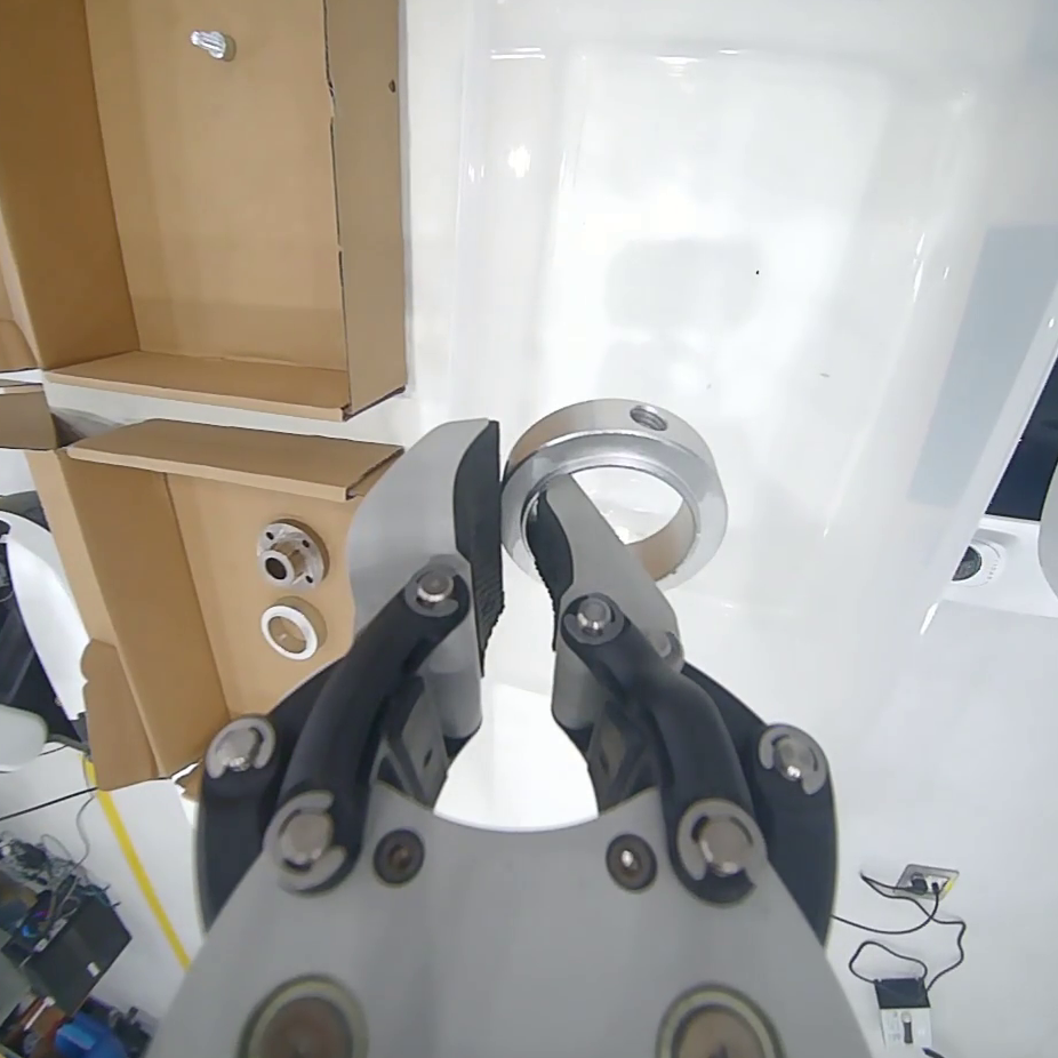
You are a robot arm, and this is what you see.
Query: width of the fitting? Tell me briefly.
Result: About 46mm, judging by the image.
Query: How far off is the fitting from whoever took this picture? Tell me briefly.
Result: Looks like 385mm.
